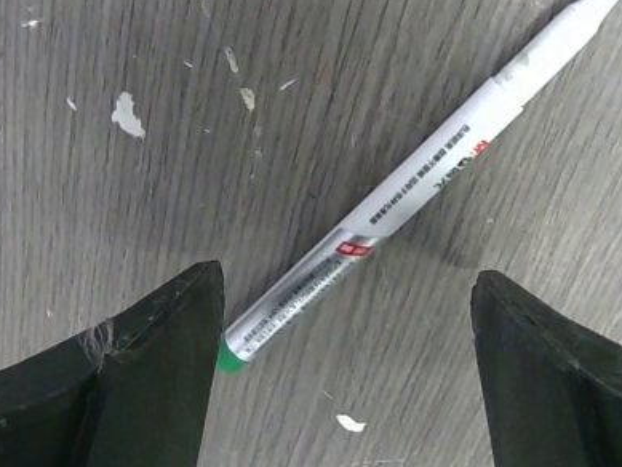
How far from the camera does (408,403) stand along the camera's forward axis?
18.1cm

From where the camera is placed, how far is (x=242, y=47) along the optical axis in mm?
134

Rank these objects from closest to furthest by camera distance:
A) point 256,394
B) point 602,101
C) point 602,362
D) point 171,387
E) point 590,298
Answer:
1. point 602,362
2. point 171,387
3. point 602,101
4. point 590,298
5. point 256,394

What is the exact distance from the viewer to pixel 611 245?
151mm

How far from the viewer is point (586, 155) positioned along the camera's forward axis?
0.459ft

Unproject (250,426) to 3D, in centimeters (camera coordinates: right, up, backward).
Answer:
(-1.8, -5.7, -19.0)

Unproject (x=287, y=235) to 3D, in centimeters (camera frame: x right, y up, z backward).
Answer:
(-0.6, 0.0, -15.6)

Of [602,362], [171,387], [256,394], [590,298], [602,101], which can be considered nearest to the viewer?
[602,362]

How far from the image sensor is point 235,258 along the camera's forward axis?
0.161 metres

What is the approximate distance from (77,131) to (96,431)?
3.40 inches

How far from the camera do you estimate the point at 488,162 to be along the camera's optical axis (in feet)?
0.468

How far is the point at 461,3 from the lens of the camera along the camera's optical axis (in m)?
0.126

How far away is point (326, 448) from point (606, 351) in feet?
0.389

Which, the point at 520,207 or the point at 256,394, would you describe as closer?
the point at 520,207

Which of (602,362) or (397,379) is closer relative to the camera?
(602,362)

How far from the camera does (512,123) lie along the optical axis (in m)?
0.138

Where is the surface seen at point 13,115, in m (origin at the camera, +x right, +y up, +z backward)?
(-0.068, 0.027, -0.146)

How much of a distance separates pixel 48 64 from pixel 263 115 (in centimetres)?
4.8

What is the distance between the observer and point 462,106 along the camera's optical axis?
0.133 meters

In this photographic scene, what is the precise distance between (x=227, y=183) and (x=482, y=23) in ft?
0.223

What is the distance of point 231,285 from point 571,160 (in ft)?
0.294

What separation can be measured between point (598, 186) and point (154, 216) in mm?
107

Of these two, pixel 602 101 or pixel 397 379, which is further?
pixel 397 379
